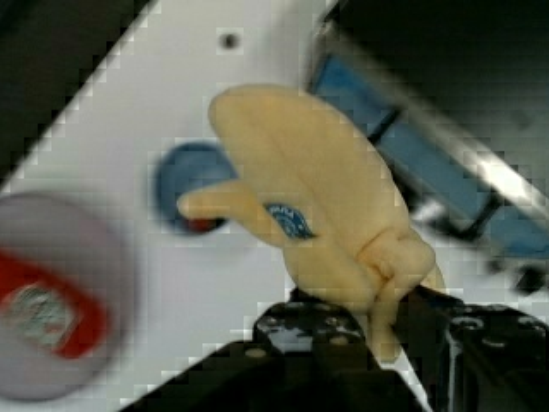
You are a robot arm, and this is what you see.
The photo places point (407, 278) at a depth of 15.9 cm.
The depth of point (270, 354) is 11.1 cm.
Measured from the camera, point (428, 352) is 13.8 cm away.
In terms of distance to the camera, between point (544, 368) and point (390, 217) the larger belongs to point (390, 217).
